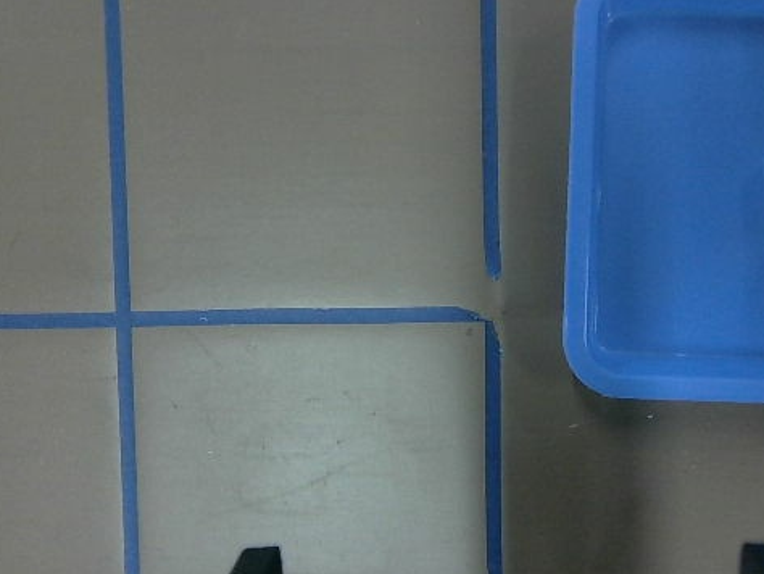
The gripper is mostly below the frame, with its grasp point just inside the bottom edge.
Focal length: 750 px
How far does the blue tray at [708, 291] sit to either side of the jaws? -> 5.8 inches right
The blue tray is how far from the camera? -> 19.1 inches
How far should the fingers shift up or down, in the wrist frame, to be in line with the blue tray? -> 0.7 inches up
